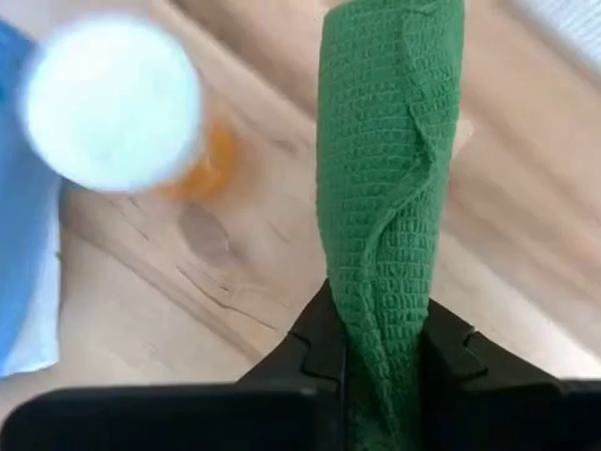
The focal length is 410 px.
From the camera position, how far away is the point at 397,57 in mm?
84

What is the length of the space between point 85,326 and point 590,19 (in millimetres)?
242

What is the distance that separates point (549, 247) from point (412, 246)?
4.95 inches

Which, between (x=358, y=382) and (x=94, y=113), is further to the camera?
(x=94, y=113)

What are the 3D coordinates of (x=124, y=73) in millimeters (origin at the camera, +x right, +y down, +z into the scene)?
(-45, -39, 108)

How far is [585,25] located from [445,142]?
0.134 meters

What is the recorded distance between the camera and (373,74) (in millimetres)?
85

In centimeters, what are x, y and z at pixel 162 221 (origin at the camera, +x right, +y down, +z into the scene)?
(-5.7, -0.2, 17.3)

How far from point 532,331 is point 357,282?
13.1cm

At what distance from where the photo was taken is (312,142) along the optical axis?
0.567 feet

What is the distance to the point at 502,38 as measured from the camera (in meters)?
0.172

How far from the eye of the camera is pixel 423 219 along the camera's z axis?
7.9 cm

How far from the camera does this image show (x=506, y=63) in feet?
0.565

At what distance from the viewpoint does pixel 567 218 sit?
16.9 centimetres

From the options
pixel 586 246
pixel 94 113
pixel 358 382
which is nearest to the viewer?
pixel 358 382

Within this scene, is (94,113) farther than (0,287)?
No

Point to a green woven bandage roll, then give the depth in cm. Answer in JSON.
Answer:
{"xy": [386, 188], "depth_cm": 8.0}

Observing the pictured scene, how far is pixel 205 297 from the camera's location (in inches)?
6.74
